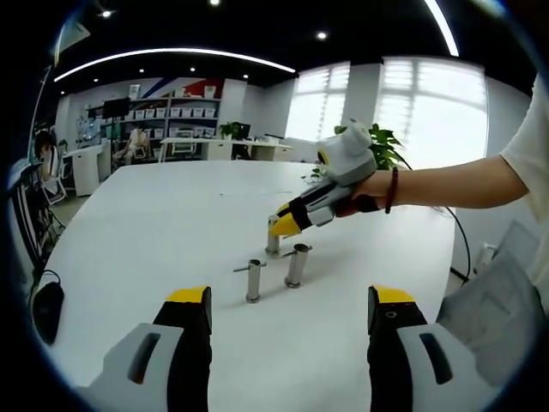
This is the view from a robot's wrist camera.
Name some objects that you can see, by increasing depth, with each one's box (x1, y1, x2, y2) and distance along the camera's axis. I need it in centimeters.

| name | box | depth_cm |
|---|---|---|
| metal cylinder | [246, 259, 262, 303] | 20.5 |
| dark red bracelet | [385, 167, 398, 214] | 21.4 |
| metal cylinder | [285, 244, 311, 288] | 22.5 |
| metal cylinder | [265, 215, 280, 258] | 30.5 |
| white desk | [159, 137, 292, 162] | 266.7 |
| white window blind | [286, 62, 350, 142] | 326.7 |
| white storage bin | [156, 108, 166, 118] | 342.3 |
| white storage bin | [181, 107, 193, 118] | 382.4 |

